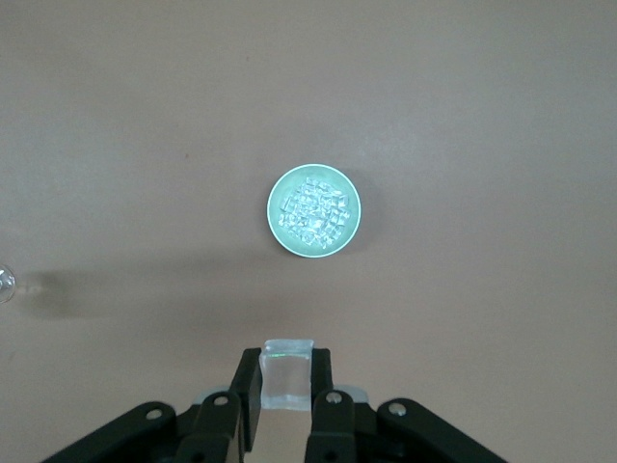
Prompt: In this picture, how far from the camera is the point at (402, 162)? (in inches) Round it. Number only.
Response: 23

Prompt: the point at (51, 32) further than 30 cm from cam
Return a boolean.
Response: true

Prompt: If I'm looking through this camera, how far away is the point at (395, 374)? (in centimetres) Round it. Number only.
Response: 62

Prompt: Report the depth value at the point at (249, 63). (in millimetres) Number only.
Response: 569

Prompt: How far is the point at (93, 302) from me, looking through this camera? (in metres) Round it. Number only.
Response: 0.61

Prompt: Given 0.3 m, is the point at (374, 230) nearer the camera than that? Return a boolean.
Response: false

